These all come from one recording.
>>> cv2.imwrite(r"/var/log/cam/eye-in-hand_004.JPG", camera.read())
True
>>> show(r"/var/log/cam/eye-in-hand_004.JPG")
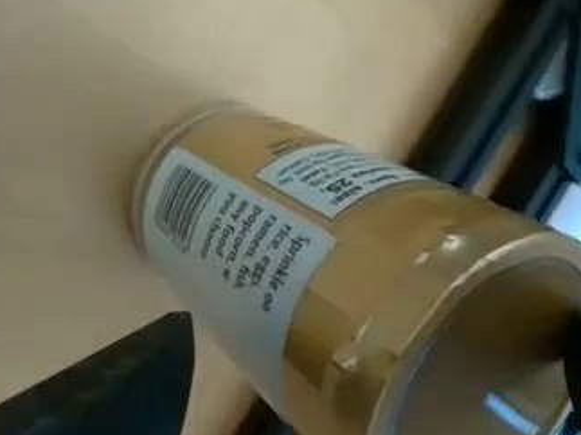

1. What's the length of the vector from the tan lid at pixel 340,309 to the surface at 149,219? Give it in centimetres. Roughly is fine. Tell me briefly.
The distance is about 7 centimetres.
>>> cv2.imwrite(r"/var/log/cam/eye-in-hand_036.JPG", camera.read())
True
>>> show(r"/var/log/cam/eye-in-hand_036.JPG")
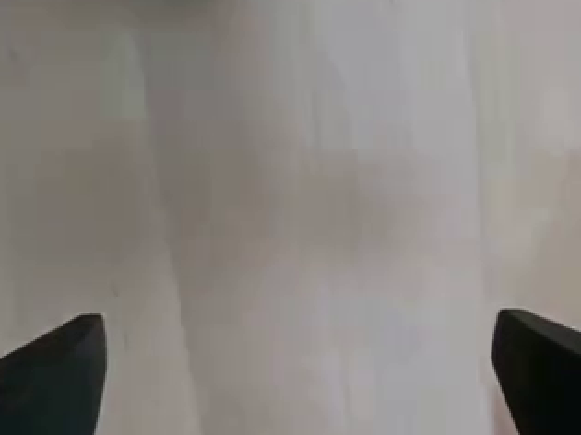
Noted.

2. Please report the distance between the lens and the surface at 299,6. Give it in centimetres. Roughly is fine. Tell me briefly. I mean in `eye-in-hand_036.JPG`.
Somewhere near 17 centimetres.
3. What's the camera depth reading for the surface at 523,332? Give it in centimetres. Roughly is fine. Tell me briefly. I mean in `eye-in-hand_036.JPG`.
It's about 10 centimetres away.
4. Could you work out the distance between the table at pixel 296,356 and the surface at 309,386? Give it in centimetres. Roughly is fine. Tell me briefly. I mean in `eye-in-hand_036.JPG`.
Around 1 centimetre.
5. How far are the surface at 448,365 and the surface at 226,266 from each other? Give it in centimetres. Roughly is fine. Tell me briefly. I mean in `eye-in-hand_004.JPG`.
That's roughly 5 centimetres.
